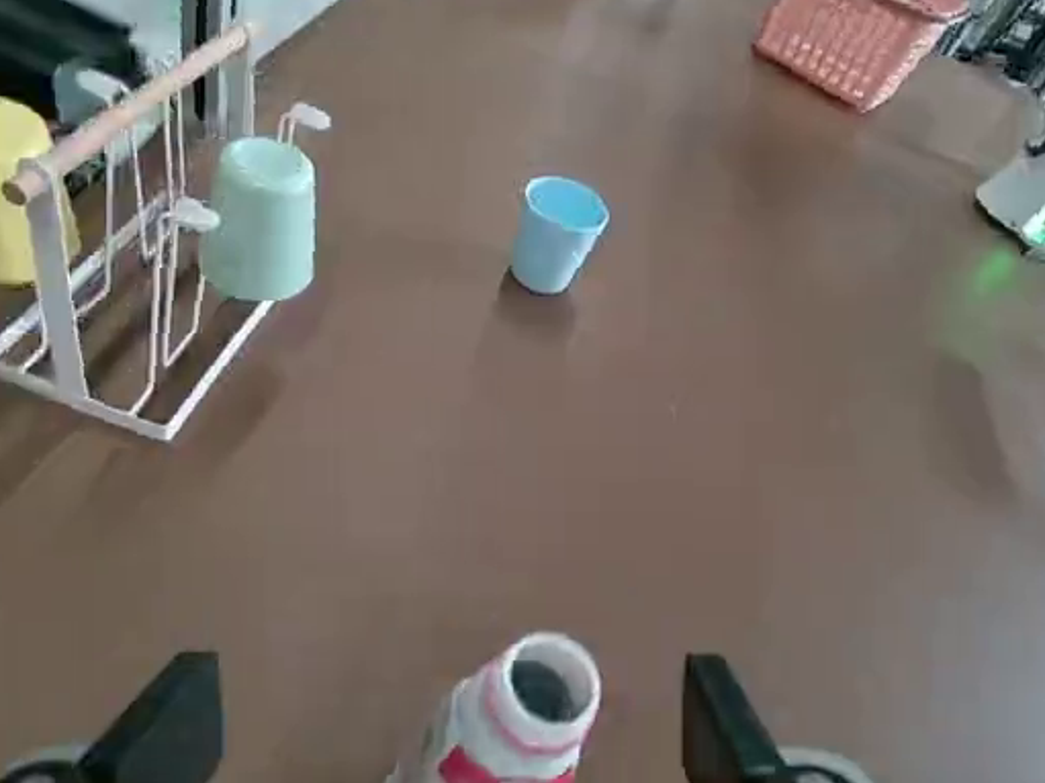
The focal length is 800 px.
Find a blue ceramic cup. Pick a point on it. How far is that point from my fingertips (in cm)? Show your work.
Where the fingertips would meet: pixel (458, 667), depth ≈ 15.6 cm
Blue ceramic cup: pixel (563, 219), depth ≈ 73.9 cm
Forward = object depth - fingertip depth = 73.9 - 15.6 = 58.3 cm
Right of the fingertips ≈ 6.7 cm
Down from the fingertips ≈ -22.8 cm
Straight-line distance = √(forward² + right² + down²) = √(58.3² + 6.7² + (-22.8)²) = 63.0 cm
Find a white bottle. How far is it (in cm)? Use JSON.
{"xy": [493, 765], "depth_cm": 28.0}
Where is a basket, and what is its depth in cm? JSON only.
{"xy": [853, 21], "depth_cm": 122.8}
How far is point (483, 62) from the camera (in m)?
1.029
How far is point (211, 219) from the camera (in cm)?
43.7
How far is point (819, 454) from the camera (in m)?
0.692
